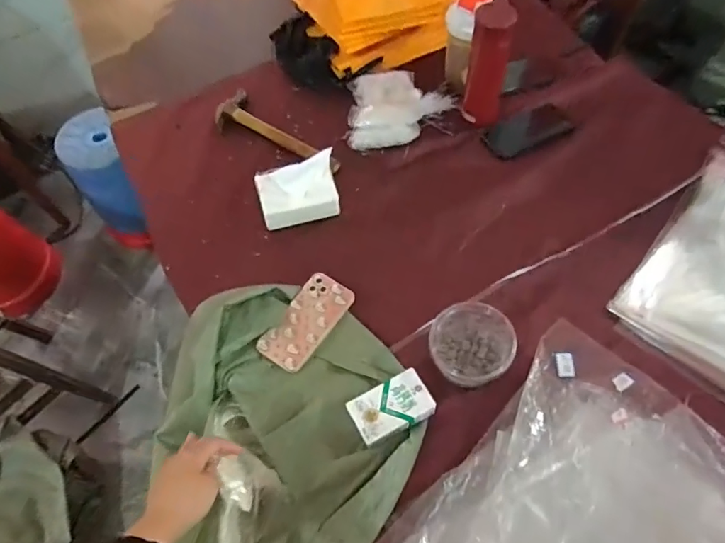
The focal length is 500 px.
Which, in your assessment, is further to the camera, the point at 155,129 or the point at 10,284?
the point at 10,284

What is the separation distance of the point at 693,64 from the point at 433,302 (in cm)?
147.9

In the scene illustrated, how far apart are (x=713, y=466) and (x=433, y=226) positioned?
20.00 inches

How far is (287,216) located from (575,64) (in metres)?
0.70

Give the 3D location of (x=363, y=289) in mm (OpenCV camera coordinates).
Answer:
(2, 30, 803)

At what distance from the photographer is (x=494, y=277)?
80.5cm

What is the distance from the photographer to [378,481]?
2.030 feet

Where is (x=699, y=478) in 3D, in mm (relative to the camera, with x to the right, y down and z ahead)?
(399, 246, 564)

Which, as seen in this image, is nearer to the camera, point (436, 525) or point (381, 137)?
point (436, 525)

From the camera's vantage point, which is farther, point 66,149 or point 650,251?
point 66,149

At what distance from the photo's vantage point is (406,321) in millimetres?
762

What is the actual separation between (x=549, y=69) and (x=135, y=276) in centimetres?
125.5

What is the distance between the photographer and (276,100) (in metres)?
1.01

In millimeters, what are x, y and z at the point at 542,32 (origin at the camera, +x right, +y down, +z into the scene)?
(376, -495, 1078)

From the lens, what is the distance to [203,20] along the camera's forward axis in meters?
1.25

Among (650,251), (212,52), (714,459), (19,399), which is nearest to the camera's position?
(714,459)

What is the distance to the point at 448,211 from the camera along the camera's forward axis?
86.3 cm

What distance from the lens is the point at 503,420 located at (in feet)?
2.14

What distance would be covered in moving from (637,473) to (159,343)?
1.24 m

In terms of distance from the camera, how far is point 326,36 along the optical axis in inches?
40.43

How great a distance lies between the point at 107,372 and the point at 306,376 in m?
0.93

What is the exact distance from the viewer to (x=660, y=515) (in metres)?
0.56

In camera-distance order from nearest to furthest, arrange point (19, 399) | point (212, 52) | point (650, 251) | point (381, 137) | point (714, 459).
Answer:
point (714, 459) → point (650, 251) → point (381, 137) → point (19, 399) → point (212, 52)
